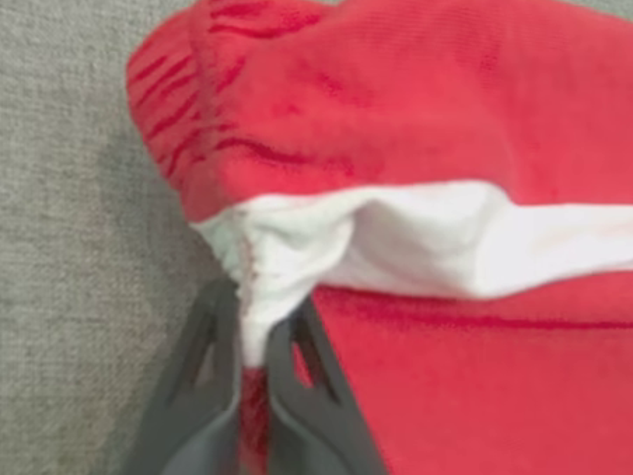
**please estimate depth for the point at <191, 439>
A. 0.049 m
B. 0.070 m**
B

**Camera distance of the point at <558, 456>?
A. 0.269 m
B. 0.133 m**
B

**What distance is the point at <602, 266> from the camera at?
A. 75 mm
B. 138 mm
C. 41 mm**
B

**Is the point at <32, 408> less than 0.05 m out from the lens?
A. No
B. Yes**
A

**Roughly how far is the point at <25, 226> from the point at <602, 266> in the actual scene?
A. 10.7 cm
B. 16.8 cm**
A

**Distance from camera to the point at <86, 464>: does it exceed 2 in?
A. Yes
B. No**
A

